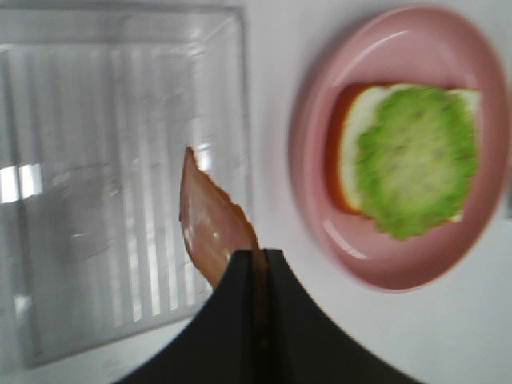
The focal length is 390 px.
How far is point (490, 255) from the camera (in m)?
0.40
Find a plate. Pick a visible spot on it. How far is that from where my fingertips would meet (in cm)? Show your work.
Where the fingertips would meet: at (254, 278), depth ≈ 12.1 cm
Plate: at (422, 44), depth ≈ 31.5 cm
Forward = object depth - fingertip depth = 31.5 - 12.1 = 19.4 cm
Right of the fingertips ≈ 13.3 cm
Down from the fingertips ≈ -13.5 cm
Straight-line distance = √(forward² + right² + down²) = √(19.4² + 13.3² + (-13.5)²) = 27.1 cm
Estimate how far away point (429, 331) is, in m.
0.37
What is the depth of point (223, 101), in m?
0.26
